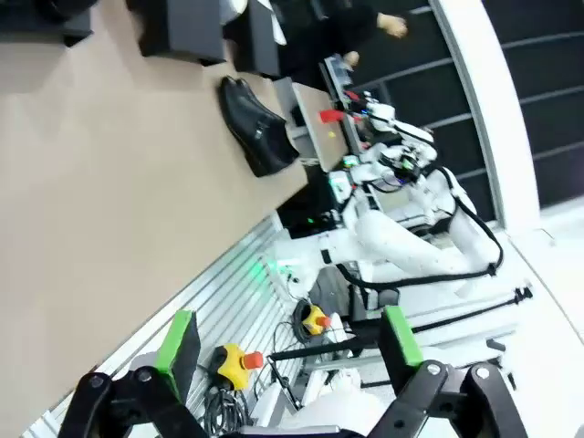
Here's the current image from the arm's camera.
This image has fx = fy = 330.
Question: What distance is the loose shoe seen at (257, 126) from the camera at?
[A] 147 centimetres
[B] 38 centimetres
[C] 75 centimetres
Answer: C

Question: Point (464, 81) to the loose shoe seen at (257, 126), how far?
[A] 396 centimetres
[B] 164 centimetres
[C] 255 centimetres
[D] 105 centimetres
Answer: A

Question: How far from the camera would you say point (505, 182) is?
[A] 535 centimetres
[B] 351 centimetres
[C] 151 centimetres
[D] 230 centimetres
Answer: B

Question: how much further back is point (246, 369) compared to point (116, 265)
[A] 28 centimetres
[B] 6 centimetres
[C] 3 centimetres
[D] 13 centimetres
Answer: A

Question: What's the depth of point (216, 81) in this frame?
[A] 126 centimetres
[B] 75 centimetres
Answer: B

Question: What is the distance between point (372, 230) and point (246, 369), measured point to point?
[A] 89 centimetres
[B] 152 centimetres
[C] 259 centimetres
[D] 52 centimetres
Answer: D

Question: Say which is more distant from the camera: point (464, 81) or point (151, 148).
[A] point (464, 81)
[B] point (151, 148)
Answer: A

